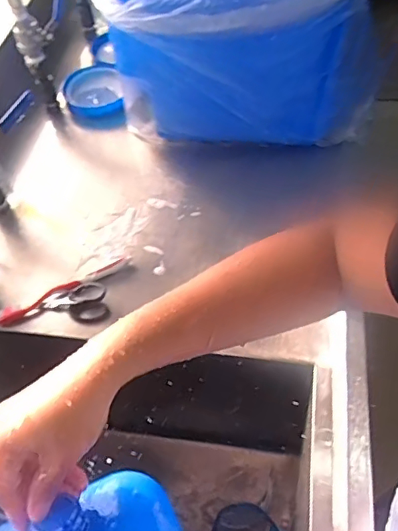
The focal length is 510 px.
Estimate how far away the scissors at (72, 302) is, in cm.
65.1
